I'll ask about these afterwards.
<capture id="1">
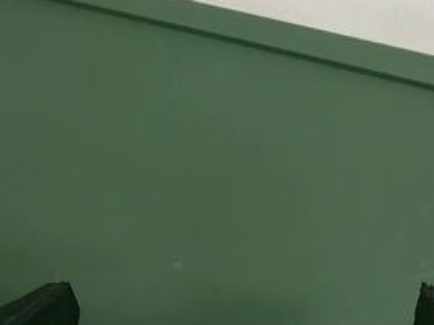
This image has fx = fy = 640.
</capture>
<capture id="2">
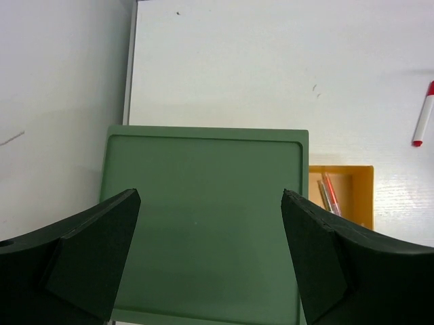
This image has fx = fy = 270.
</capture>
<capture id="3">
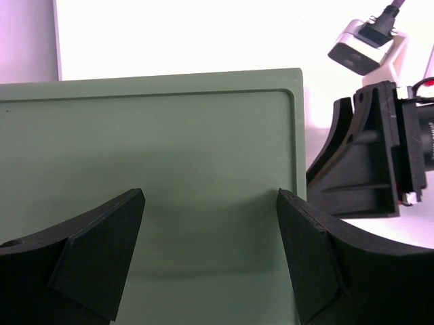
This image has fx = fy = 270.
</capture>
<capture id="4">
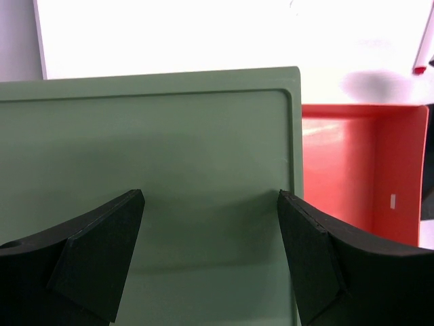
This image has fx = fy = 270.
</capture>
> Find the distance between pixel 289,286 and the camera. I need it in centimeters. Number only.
15.3
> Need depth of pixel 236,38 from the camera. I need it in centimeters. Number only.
36.0
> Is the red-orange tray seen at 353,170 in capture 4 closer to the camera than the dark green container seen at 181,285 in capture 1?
No
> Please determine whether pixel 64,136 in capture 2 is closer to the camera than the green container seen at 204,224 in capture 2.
No
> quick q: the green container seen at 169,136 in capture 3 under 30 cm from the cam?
Yes
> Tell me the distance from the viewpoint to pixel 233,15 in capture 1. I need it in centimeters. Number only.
23.0
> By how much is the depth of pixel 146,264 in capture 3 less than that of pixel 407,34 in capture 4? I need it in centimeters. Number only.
19.8
